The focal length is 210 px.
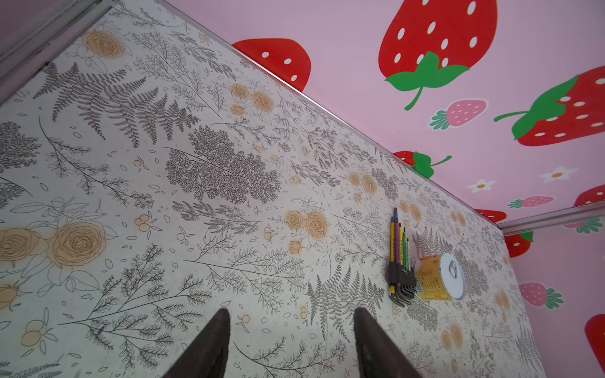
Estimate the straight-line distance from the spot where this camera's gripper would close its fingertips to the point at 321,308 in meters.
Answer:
0.227

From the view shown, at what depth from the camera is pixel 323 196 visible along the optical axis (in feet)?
1.211

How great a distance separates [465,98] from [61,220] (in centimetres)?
63.6

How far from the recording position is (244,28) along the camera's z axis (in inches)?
14.80

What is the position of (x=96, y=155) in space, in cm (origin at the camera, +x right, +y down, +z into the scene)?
(-21.3, -4.4, 22.8)

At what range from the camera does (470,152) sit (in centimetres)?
52.0

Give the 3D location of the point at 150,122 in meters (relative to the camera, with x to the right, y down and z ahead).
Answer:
(-0.181, -0.091, 0.267)

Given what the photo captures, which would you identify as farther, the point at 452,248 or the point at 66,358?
the point at 452,248

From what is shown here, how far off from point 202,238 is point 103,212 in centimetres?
9.8

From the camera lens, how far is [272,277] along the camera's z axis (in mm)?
278

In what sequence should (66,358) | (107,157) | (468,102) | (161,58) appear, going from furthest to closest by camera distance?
(468,102) > (161,58) > (107,157) > (66,358)

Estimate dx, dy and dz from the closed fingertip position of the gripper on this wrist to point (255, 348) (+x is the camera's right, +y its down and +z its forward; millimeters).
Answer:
(-43, 108, 147)

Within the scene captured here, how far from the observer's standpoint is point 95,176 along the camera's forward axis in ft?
0.728

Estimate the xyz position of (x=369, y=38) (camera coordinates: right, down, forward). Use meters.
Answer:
(0.129, -0.256, 0.360)

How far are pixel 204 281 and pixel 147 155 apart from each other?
0.509 ft

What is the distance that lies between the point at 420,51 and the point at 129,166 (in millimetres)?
471

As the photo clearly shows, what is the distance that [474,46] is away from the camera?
0.349 meters

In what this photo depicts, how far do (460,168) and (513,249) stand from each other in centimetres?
41.3

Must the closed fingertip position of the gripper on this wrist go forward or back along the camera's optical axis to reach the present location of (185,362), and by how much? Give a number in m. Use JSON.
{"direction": "back", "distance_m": 0.029}

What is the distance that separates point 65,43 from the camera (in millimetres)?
252

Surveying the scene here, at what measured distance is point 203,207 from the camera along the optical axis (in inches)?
10.41

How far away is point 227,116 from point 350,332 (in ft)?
1.165

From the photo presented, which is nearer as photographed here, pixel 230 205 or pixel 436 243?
pixel 230 205

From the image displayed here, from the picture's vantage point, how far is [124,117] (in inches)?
10.04

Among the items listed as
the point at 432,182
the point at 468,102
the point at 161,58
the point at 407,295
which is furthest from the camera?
the point at 432,182

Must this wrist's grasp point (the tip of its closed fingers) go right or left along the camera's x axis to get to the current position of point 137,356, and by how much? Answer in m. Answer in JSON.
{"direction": "left", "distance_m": 0.142}

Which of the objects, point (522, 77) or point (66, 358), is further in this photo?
point (522, 77)
